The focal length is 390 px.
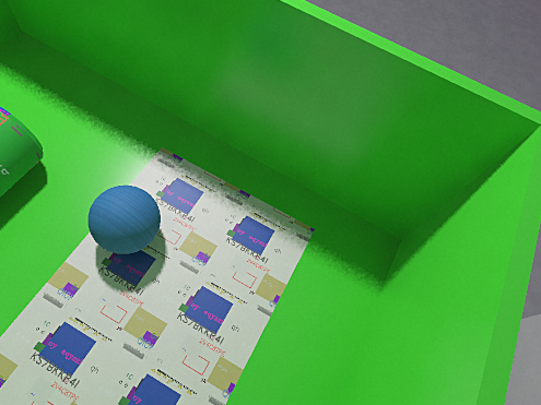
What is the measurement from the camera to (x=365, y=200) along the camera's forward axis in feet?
1.429

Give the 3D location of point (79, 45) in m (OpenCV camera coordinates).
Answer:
(-0.242, -0.199, 0.478)

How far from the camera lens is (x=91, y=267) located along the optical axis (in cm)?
39.3

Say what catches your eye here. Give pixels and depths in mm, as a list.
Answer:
- ball (124,219): 353 mm

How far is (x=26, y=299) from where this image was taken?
1.217 ft

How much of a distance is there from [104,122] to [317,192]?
27.8cm

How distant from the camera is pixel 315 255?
436mm

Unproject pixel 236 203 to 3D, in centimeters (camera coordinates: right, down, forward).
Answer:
(-4.0, 0.1, 45.0)

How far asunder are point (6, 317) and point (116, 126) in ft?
0.786

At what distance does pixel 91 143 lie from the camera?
0.458 meters

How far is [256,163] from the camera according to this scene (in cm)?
48.0

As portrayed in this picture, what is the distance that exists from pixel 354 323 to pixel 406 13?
208.3cm

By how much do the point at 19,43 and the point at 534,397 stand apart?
3.003 ft

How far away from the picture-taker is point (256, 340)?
1.267 feet

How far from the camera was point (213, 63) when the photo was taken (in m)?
0.383
